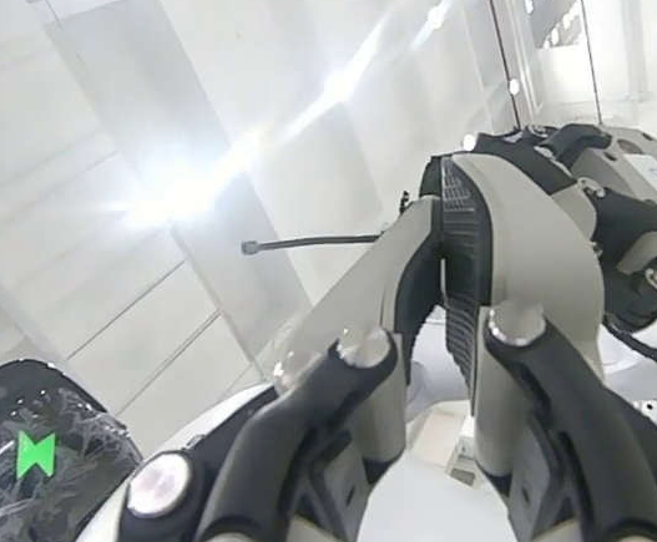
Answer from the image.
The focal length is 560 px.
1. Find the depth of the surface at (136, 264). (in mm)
5644 mm
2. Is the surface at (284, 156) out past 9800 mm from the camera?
no
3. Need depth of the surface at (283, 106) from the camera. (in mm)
5796 mm
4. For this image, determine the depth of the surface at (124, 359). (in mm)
5866 mm
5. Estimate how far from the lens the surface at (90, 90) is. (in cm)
498.9 cm
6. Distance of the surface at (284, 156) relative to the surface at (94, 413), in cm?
536.7 cm
